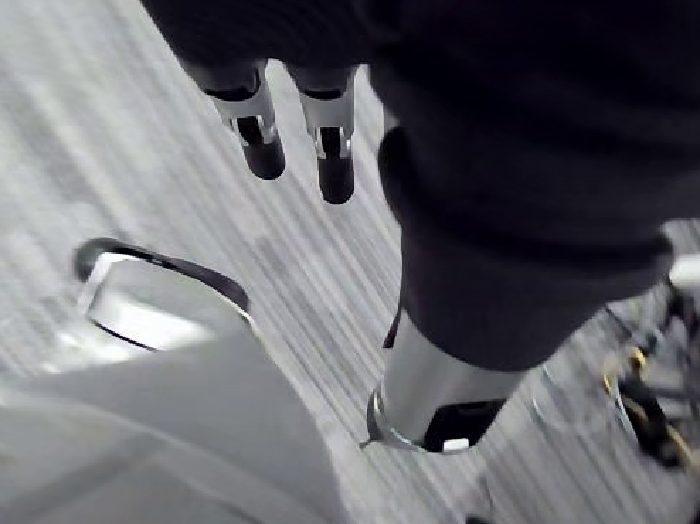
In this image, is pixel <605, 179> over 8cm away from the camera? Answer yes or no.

no

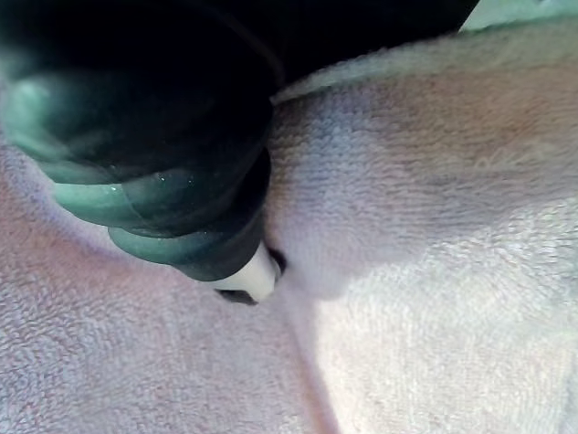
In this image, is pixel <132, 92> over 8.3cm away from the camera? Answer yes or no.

no

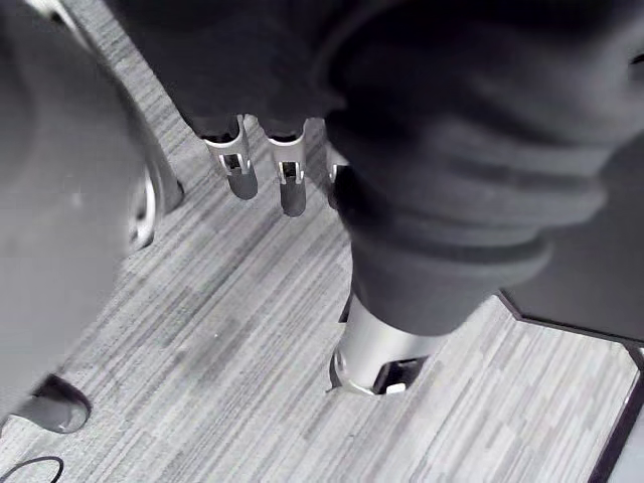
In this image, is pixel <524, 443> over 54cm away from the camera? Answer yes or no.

yes

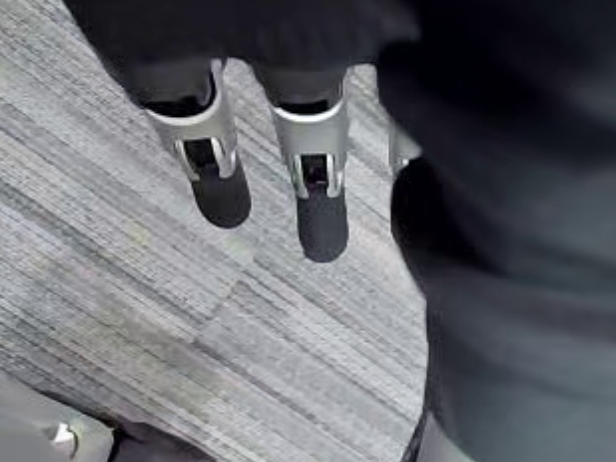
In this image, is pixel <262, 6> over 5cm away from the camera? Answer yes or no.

yes

